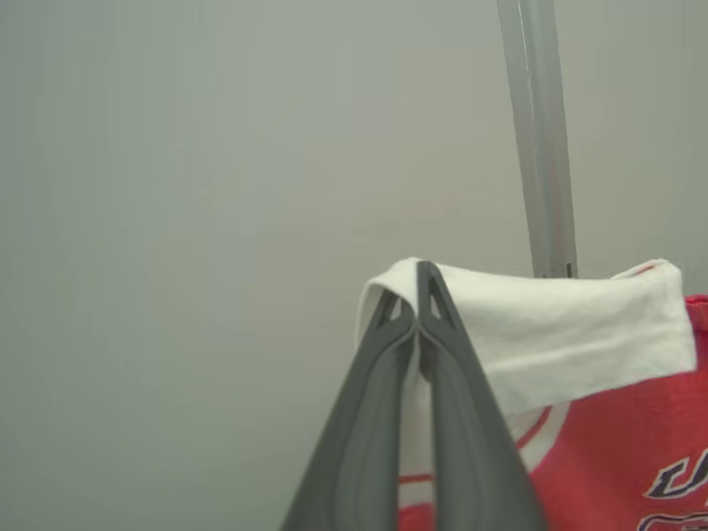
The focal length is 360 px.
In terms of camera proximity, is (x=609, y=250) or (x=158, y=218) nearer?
(x=158, y=218)

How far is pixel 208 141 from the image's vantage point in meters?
0.388

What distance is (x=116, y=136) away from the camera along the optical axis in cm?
37.3

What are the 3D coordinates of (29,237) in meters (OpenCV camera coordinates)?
(-0.327, -0.028, 0.389)

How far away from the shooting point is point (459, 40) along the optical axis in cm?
39.2

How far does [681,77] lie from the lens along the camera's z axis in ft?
1.448

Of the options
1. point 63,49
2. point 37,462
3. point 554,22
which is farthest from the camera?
point 37,462

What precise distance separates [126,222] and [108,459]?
301 millimetres

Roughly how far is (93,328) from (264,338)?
18.2 cm

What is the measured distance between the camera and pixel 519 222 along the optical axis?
1.541ft

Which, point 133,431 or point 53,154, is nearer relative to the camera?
point 53,154

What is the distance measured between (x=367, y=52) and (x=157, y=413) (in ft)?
1.606

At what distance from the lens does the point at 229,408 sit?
479mm

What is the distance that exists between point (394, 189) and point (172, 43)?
0.267 m

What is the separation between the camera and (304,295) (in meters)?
0.452

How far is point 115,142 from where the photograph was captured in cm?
37.5

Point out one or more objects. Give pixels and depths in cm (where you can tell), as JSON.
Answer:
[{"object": "grey rail", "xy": [538, 147], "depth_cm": 44.7}, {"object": "white sleeve cuff", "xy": [575, 324]}, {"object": "pale wall", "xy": [147, 222], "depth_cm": 40.3}]

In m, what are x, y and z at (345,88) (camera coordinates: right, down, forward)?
(-0.009, -0.194, 0.391)
